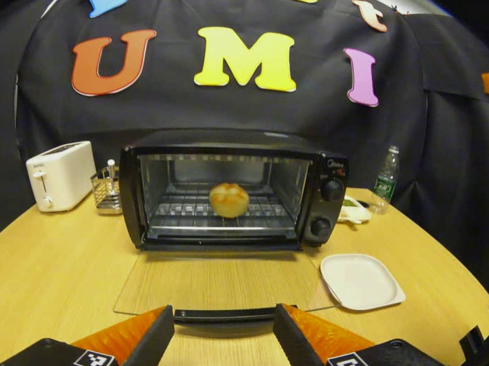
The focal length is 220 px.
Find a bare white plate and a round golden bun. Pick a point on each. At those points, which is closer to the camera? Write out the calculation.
Bare white plate: at (364, 287), depth ≈ 28.1 cm
Round golden bun: at (228, 196), depth ≈ 35.5 cm
Comparison: 28.1 < 35.5
Answer: bare white plate
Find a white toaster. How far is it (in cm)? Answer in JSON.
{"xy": [62, 166], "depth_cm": 39.2}
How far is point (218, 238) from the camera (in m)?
0.344
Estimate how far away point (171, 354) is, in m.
0.191
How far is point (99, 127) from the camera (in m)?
0.580
